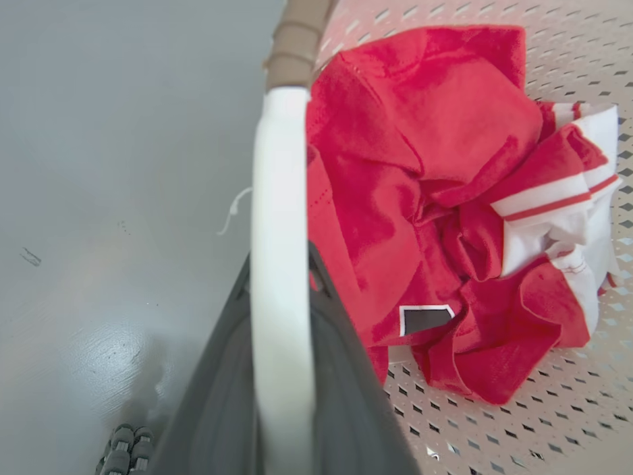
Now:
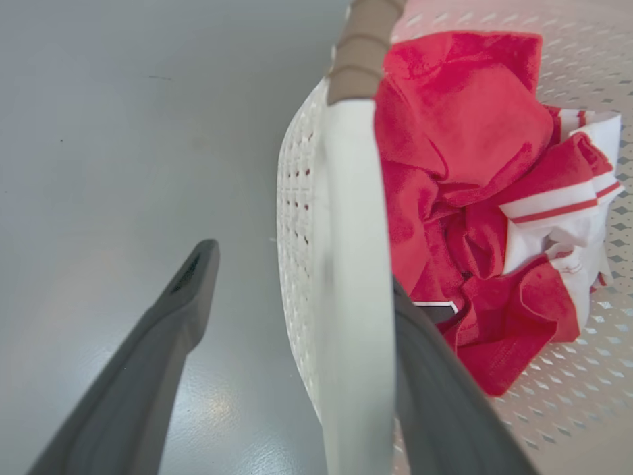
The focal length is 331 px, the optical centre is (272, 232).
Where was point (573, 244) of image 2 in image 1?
moved
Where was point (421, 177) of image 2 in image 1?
moved
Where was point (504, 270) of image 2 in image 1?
moved
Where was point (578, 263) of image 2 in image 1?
moved
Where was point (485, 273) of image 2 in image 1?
moved
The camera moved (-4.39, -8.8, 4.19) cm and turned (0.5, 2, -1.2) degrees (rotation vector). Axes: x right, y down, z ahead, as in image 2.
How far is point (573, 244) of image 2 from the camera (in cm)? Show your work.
Same point in image 1: it moved, so can't triangulate
Depth ≈ 16.0 cm
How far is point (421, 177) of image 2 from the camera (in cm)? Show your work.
Same point in image 1: it moved, so can't triangulate
Depth ≈ 12.6 cm
